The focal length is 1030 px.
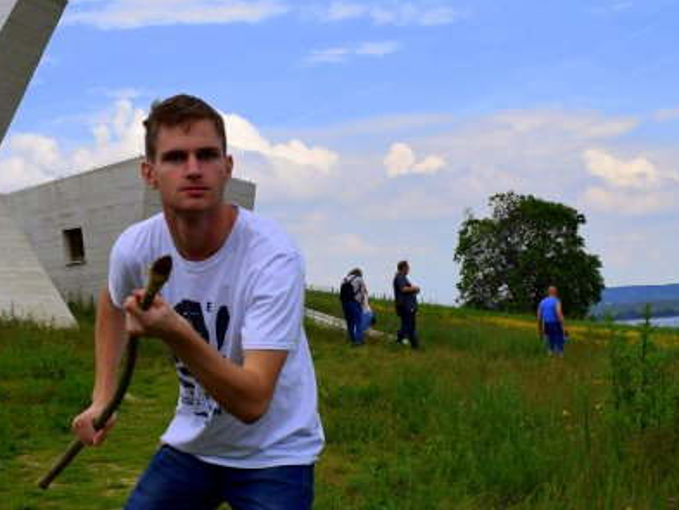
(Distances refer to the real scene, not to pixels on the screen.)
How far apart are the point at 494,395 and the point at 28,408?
5005mm

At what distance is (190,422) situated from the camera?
3325 mm

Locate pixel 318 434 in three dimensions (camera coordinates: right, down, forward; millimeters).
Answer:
(-68, 594, 3383)

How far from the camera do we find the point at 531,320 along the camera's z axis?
115 feet

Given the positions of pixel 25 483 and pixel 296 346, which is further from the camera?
pixel 25 483

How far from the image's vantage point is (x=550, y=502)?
21.7 ft

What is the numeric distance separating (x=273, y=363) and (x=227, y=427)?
360 mm

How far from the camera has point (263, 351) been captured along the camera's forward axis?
3.00 metres

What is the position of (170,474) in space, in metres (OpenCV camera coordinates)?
(-0.55, 0.72, 3.35)

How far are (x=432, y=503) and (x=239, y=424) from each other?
13.5ft

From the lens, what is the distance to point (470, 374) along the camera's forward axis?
1404 cm

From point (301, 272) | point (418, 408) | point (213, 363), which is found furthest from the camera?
point (418, 408)

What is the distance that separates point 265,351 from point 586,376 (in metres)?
10.7

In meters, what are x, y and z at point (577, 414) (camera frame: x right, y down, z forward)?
(2.19, 1.46, 9.32)

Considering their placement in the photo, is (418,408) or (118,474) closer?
(118,474)

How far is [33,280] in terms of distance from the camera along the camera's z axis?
68.5 ft

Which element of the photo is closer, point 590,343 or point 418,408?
point 418,408

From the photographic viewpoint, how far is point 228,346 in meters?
3.28

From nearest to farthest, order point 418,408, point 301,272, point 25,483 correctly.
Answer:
point 301,272 → point 25,483 → point 418,408

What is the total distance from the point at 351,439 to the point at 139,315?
7666 mm

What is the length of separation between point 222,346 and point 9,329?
1480cm

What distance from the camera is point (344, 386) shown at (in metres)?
13.1

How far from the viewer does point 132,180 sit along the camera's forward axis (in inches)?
1075
